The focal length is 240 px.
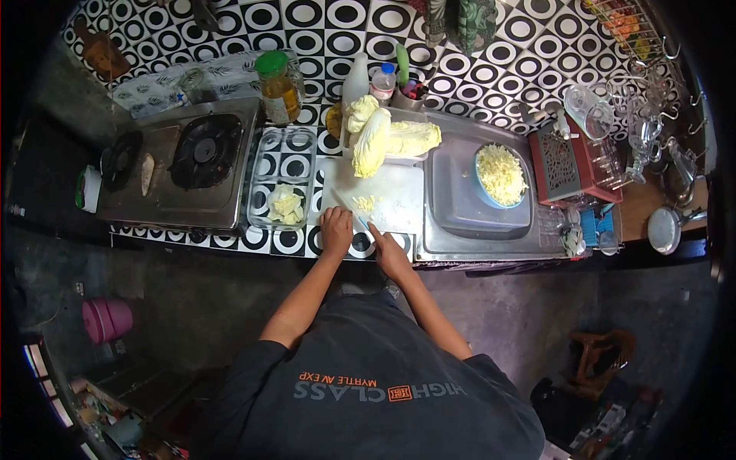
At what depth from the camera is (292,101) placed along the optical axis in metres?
0.601

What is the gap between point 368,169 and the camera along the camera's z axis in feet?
1.767

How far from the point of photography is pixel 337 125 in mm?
682

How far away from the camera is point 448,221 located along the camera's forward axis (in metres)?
0.698

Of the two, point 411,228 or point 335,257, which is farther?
point 411,228

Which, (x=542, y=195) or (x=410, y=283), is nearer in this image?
(x=410, y=283)

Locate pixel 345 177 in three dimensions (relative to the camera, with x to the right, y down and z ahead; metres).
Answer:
(-0.061, -0.130, 0.672)

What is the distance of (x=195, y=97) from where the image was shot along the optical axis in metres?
0.519

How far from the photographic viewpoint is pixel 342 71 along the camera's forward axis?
1.885 ft

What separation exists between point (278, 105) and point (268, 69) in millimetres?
132

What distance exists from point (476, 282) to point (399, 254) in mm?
1331

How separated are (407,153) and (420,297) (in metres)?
0.355

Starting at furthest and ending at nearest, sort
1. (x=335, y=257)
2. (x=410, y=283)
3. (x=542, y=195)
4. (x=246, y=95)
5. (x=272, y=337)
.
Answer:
1. (x=542, y=195)
2. (x=246, y=95)
3. (x=335, y=257)
4. (x=410, y=283)
5. (x=272, y=337)

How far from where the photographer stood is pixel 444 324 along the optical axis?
0.435 m

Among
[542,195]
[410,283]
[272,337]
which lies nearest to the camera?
[272,337]

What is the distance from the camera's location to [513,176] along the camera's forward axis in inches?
22.63

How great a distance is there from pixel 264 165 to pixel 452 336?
2.113 feet

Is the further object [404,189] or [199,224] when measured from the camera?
[404,189]

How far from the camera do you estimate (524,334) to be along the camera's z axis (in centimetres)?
155.6

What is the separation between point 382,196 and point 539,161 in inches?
26.04

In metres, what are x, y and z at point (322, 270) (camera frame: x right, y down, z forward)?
(-0.098, 0.105, 0.510)

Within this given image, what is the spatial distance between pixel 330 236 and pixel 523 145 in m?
0.847

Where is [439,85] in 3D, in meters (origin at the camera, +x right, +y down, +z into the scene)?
(0.222, -0.416, 0.602)
